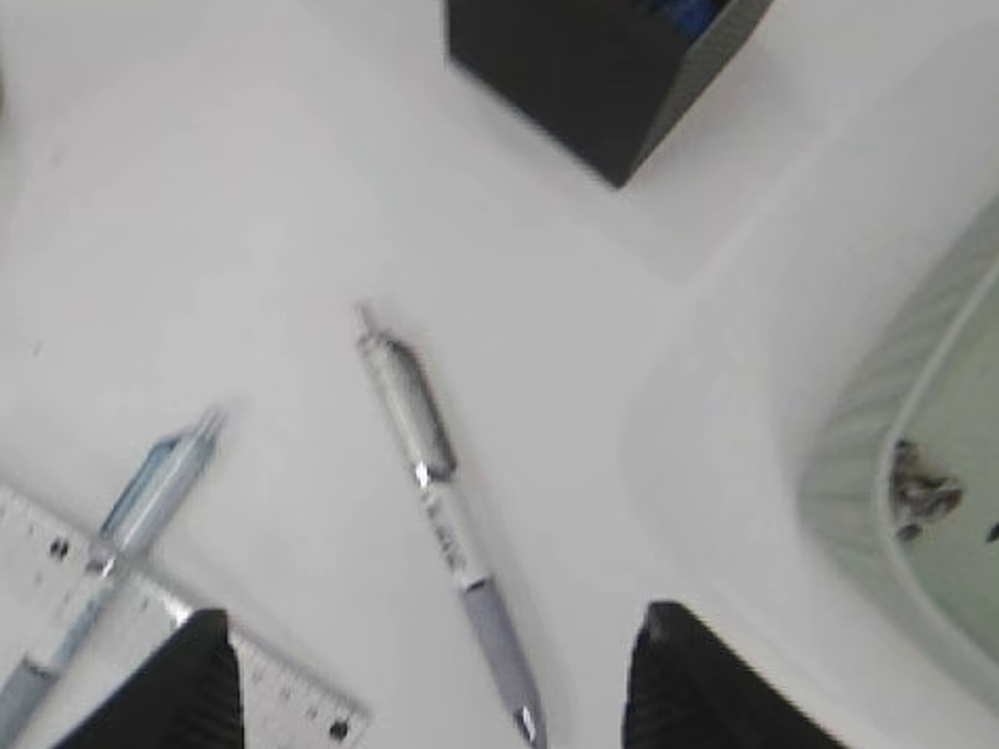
Advance the TCP 42 centimeters along its approach direction: would it remain short of the pen holder seen at <589, 59>? Format: JSON
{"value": false}
how far to strafe and how far to raise or lower to aim at the pen holder seen at <589, 59>
(Unit: cm) A rough figure will do. Format: JSON Count right and down as positive.
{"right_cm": 4, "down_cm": -5}
